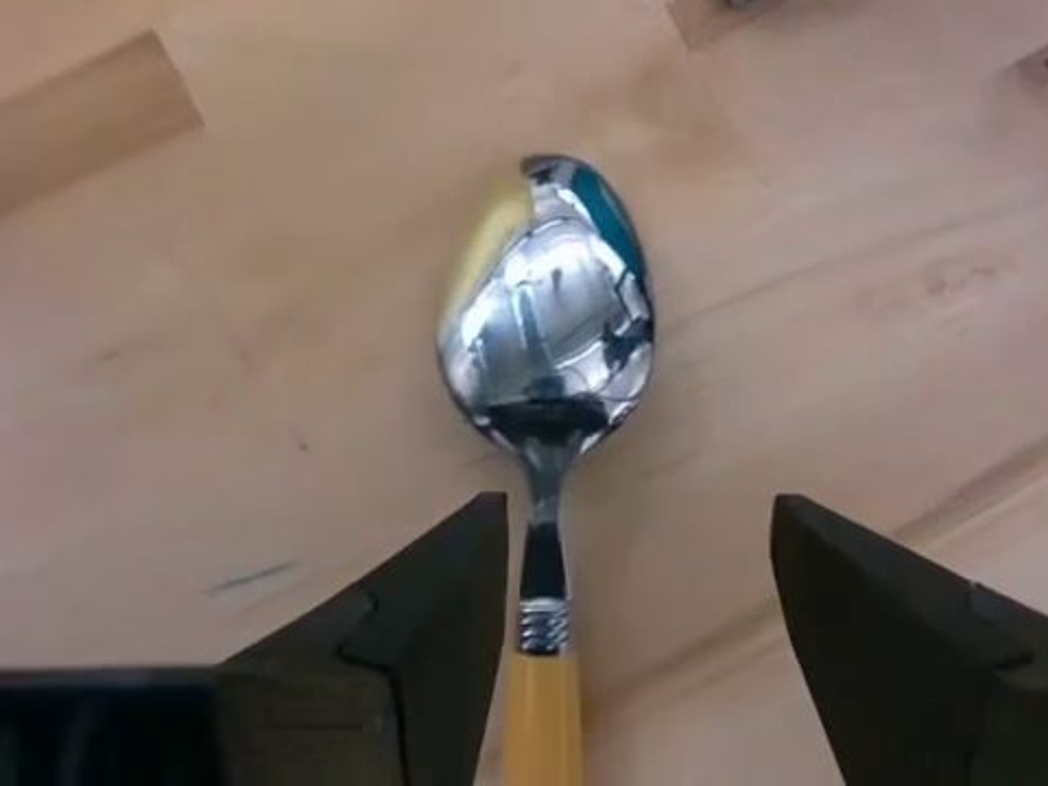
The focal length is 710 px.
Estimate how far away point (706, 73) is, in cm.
14.6
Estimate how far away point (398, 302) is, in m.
0.143
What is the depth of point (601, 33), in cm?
14.6
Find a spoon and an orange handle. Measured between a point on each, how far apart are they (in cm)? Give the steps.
Spoon: pixel (544, 335), depth: about 12.8 cm
Orange handle: pixel (540, 723), depth: about 13.1 cm
Gap across the image: about 7.2 cm
Depth gap = 13.1 - 12.8 = 0.3 cm
Straight-line distance = sqrt(gap across the image^2 + depth gap^2) = sqrt(7.2^2 + 0.3^2) = 7.2 cm
